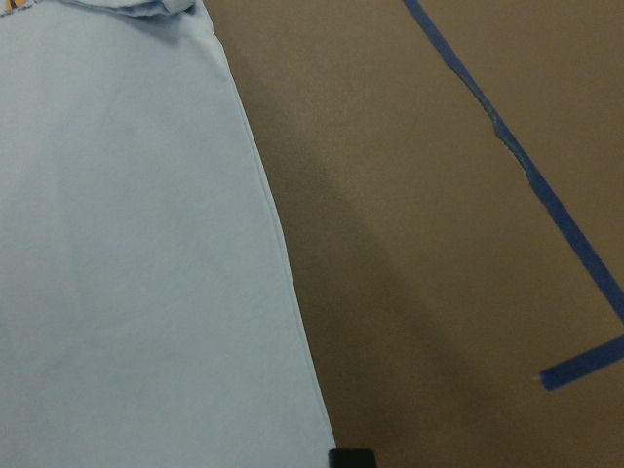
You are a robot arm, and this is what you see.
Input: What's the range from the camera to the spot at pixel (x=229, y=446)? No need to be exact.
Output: 10 in
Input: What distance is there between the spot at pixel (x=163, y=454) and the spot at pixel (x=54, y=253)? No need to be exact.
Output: 6 in
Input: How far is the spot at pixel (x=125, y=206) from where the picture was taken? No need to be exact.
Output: 12 in
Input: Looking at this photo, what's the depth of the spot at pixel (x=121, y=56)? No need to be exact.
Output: 14 in
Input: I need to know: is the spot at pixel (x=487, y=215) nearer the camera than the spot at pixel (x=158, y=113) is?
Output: yes
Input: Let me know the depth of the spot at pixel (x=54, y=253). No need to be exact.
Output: 12 in
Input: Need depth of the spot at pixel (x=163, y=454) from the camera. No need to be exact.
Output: 10 in
